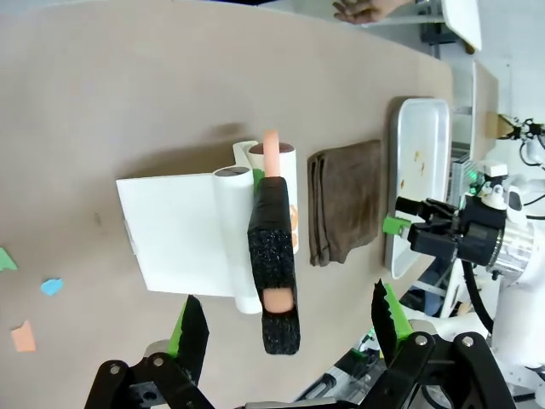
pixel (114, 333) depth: 24 cm.
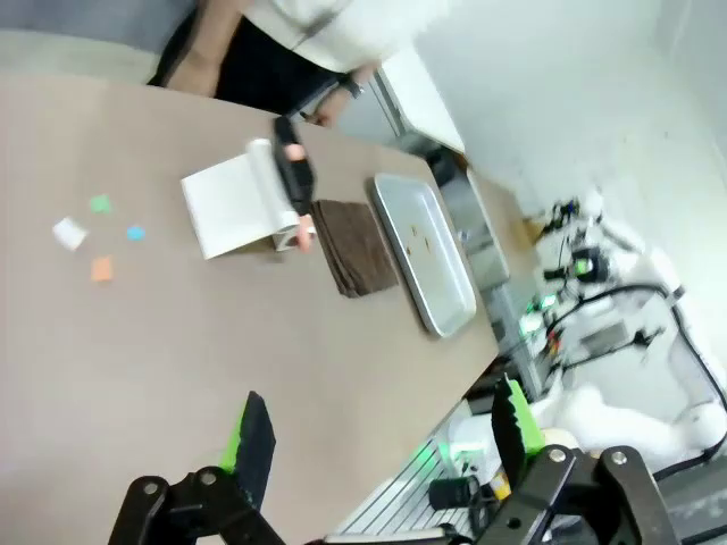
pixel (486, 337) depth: 111 cm.
